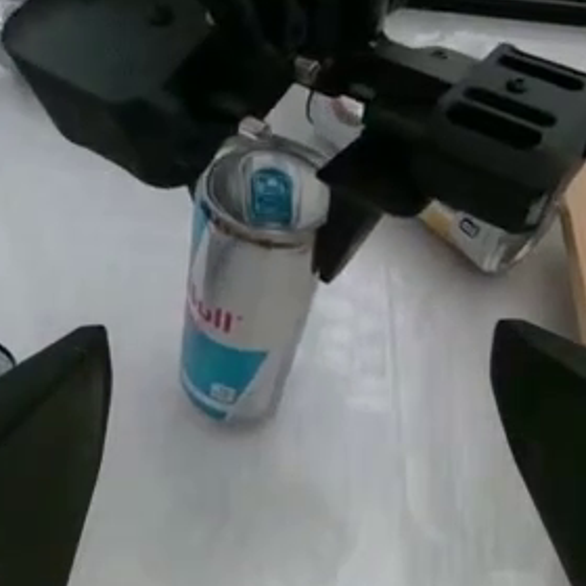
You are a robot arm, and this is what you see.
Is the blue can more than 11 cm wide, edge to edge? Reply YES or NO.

NO

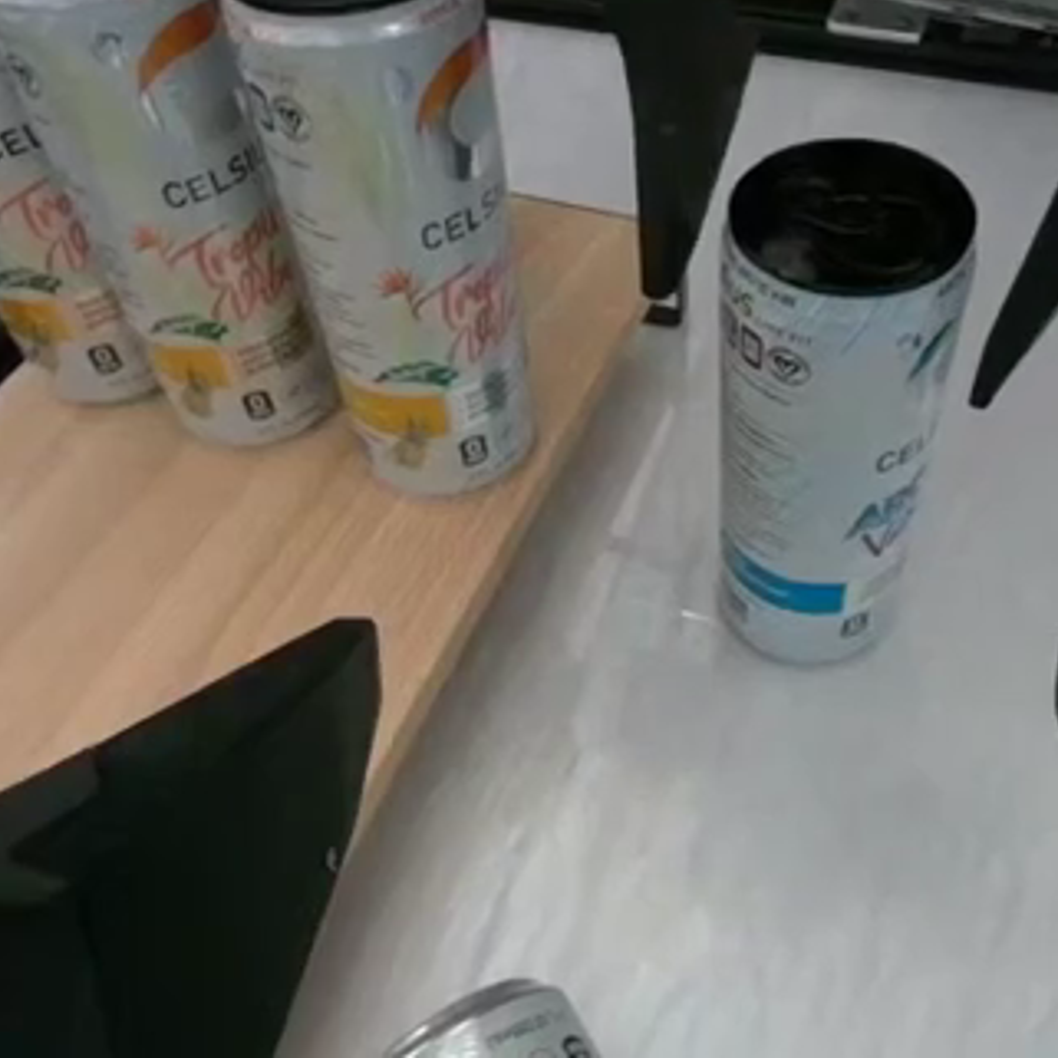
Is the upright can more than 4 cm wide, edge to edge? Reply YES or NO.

YES

